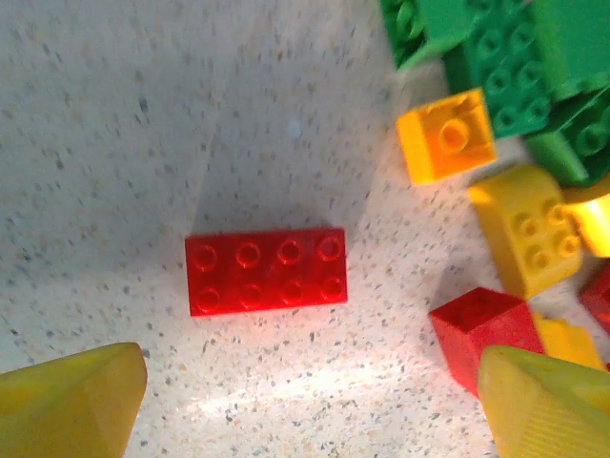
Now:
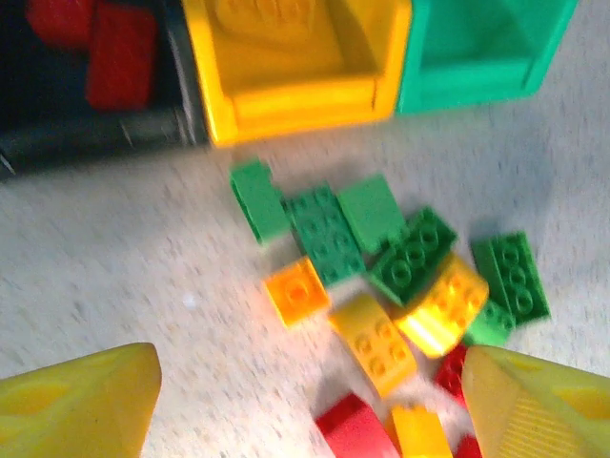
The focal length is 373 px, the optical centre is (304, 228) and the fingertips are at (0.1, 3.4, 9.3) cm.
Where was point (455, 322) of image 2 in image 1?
out of view
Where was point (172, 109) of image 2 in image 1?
out of view
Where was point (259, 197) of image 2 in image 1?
out of view
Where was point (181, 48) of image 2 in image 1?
out of view
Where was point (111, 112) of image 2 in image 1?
out of view
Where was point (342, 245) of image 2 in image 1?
[526, 80]
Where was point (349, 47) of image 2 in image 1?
out of view
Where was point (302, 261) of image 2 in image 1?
[469, 92]
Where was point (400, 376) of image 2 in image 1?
[558, 275]
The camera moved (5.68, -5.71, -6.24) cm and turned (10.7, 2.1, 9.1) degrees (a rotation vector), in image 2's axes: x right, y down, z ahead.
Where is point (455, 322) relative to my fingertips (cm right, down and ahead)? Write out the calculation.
Same point in image 1: out of view, so can't triangulate
Depth ≈ 22.0 cm
Right of the camera = (x - centre x) · depth / focal length = (455 - 304) · 22.0 / 373 = 8.9 cm
Down from the camera = (y - centre y) · depth / focal length = (322 - 228) · 22.0 / 373 = 5.5 cm
From the fingertips = (right, down, depth) - fingertips = (8.9, 5.5, 22.0) - (0.1, 3.4, 9.3) = (8.8, 2.1, 12.7) cm
Would closing now pinch that exact spot? no
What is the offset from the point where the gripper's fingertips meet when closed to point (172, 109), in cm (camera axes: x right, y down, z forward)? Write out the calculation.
Same point in image 1: out of view, so can't triangulate
Depth ≈ 20.2 cm
Right of the camera = (x - centre x) · depth / focal length = (172 - 304) · 20.2 / 373 = -7.1 cm
Down from the camera = (y - centre y) · depth / focal length = (109 - 228) · 20.2 / 373 = -6.4 cm
From the fingertips = (right, down, depth) - fingertips = (-7.1, -6.4, 20.2) - (0.1, 3.4, 9.3) = (-7.2, -9.8, 10.9) cm
Would closing now pinch that exact spot? no
